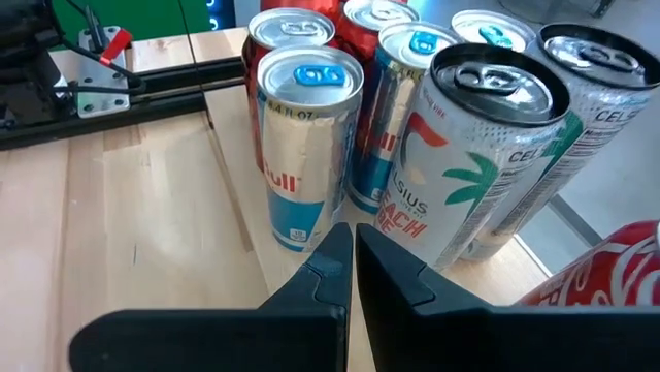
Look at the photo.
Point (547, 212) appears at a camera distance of 1.404 m.
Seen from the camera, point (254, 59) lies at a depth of 0.204 m.
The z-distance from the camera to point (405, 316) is 0.060 m.
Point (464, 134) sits 0.122 m from the camera.
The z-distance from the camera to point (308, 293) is 0.062 m.
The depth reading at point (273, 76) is 0.156 m.
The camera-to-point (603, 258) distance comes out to 0.144 m.
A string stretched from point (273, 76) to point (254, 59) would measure 0.057 m.
